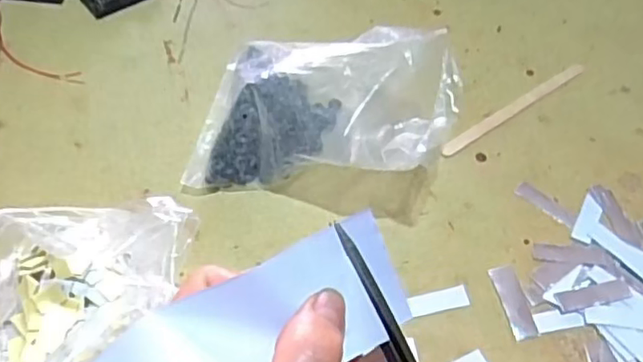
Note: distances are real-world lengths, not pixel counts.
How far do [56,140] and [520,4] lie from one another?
1.301 ft

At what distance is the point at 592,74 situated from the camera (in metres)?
0.50

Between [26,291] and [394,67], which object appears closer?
[26,291]

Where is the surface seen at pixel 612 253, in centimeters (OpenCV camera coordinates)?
(18.6, 4.6, 39.9)

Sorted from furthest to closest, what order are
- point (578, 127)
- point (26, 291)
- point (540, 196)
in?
point (578, 127) → point (540, 196) → point (26, 291)

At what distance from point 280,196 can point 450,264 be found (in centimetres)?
11.8

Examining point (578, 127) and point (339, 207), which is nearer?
point (339, 207)

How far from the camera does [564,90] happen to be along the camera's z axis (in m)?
0.48

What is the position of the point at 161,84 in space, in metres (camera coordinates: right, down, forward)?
(-0.119, -0.072, 0.466)

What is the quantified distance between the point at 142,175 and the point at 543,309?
268 millimetres

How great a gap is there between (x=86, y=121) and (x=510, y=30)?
347mm

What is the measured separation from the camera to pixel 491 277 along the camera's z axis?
38.5 cm

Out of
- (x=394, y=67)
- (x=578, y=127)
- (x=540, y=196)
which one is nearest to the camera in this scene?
(x=394, y=67)

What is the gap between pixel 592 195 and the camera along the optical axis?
0.43 m

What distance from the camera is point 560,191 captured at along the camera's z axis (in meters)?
0.43

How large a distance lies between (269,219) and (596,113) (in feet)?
0.87

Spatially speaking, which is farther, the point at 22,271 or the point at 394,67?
the point at 394,67

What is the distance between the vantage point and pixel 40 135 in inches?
16.85

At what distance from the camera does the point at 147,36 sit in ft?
1.62

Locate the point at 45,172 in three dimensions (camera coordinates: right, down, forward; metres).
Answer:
(-0.180, -0.005, 0.408)

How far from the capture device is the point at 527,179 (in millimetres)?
434

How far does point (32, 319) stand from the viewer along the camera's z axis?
28.9 centimetres

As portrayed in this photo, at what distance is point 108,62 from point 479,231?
0.30 m
